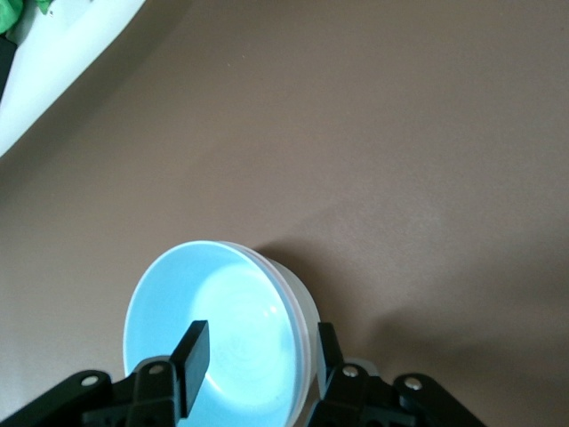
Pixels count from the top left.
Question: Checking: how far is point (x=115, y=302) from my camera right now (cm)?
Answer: 31.2 centimetres

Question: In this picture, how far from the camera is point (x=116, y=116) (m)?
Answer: 0.336 metres

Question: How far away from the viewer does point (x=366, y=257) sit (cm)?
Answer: 20.9 centimetres

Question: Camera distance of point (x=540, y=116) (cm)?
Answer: 17.4 centimetres

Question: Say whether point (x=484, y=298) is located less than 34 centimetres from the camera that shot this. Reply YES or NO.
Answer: YES

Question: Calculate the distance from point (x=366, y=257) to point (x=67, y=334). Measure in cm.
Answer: 31.3 centimetres

